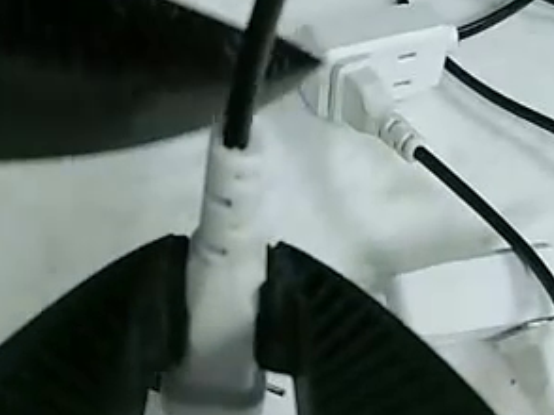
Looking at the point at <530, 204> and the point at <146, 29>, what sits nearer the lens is the point at <146, 29>.
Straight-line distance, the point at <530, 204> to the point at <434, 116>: 5 cm.
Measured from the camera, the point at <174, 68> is 12 cm away.
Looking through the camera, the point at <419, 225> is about 29 cm away.
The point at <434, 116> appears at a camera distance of 31 cm.
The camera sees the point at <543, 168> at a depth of 30 cm.
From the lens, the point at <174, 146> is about 29 cm away.
